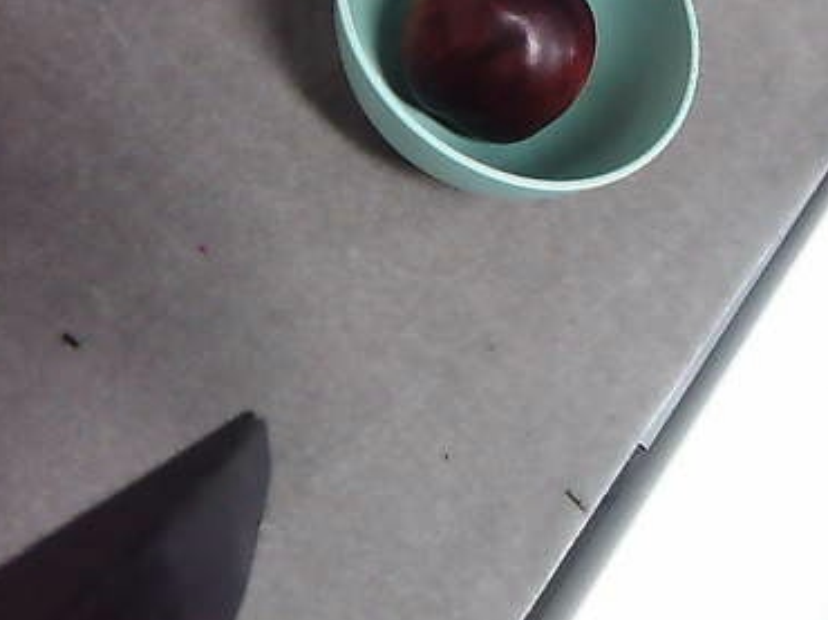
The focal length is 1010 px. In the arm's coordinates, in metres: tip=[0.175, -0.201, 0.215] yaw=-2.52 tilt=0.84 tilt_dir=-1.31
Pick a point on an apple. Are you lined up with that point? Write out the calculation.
Apple: pixel (502, 34)
Going straight down, the gripper lands at: (316, 557)
Error right in the picture ≈ 0.032 m
Error up in the picture ≈ 0.143 m
Picture right, in the arm's axes = (cos(yaw), sin(yaw)) = (cos(-2.52), sin(-2.52)) = (-0.813, -0.582)
Picture up, in the arm's axes = (-sin(yaw), cos(yaw)) = (0.582, -0.813)
Move = error right * picture right + error up * picture up = 0.032 * (-0.813, -0.582) + 0.143 * (0.582, -0.813) = (0.057, -0.135) m
Goal = tip + move = (0.175, -0.201) + (0.057, -0.135) = (0.232, -0.336) m
Length of the move = sqrt(0.057^2 + (-0.135)^2) = 0.147 m
Lined up (within 0.02 m)? 0.147 >= 0.02, so no
